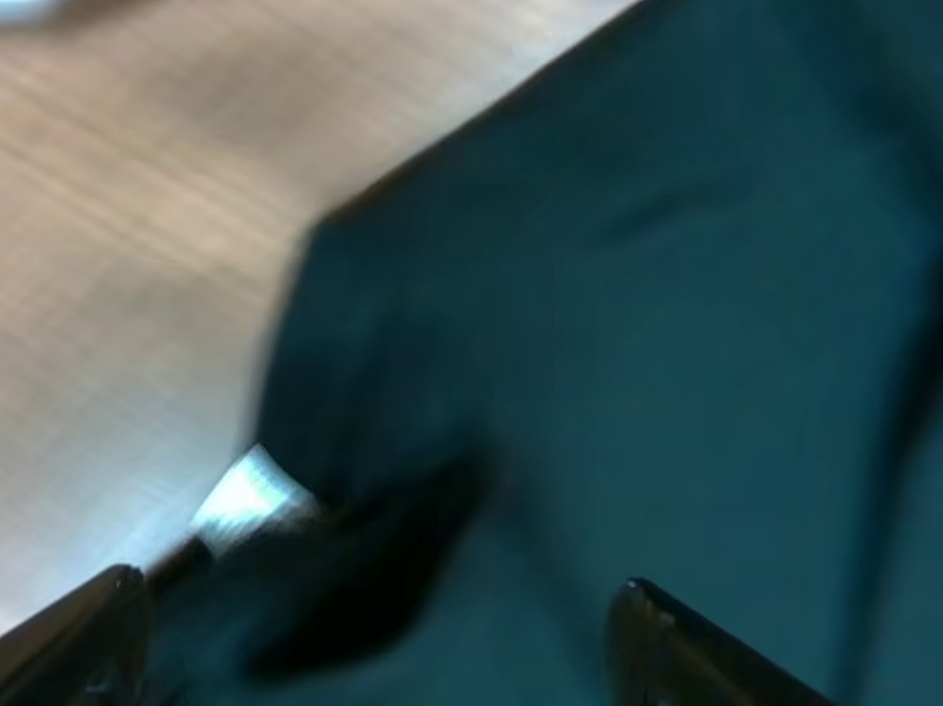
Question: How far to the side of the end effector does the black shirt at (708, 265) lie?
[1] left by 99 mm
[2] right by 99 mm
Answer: 2

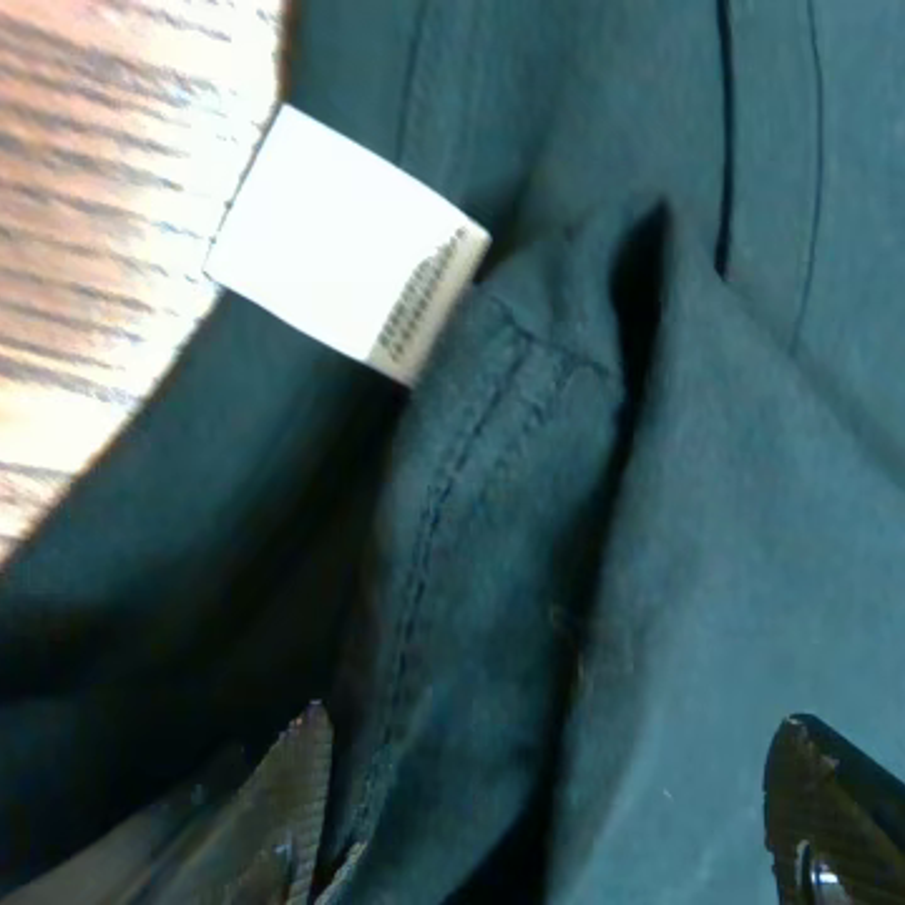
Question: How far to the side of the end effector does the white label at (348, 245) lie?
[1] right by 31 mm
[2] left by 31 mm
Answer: 2

